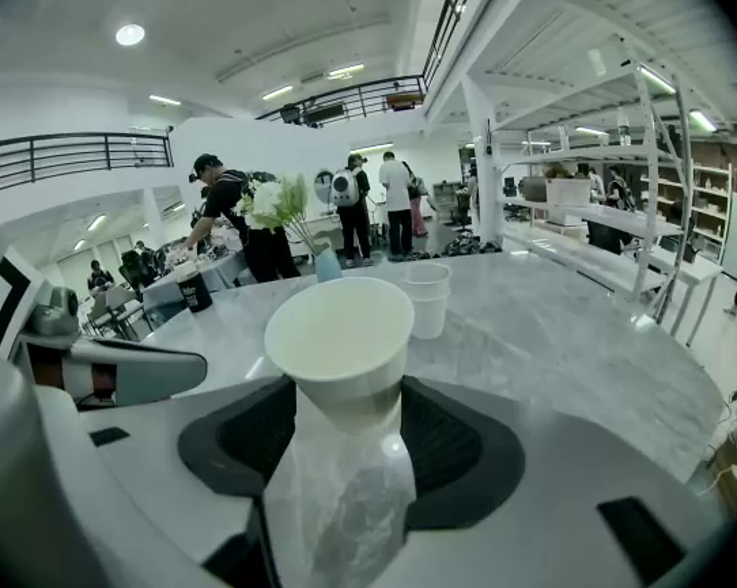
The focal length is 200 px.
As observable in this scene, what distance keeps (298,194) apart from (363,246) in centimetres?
267.3

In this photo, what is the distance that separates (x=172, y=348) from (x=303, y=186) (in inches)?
19.11

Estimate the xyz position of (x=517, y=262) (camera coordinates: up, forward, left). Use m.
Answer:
(0.079, 0.500, -0.409)

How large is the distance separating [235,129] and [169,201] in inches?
88.41

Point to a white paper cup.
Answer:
(340, 334)

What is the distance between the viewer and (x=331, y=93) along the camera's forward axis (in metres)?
3.43

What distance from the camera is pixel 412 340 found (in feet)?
1.04

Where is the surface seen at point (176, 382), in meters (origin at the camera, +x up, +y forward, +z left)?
(-0.067, 0.106, 0.135)

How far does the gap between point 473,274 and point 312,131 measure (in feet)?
12.46

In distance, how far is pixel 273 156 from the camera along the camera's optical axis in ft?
9.13

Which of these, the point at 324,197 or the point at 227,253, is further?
the point at 324,197

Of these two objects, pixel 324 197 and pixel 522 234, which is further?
pixel 324 197

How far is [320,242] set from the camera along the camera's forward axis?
3369 mm

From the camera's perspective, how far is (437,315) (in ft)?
0.95

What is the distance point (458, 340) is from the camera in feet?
0.98

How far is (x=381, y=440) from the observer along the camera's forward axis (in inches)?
7.35

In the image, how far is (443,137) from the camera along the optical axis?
4035 millimetres

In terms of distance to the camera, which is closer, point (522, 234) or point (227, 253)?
point (227, 253)
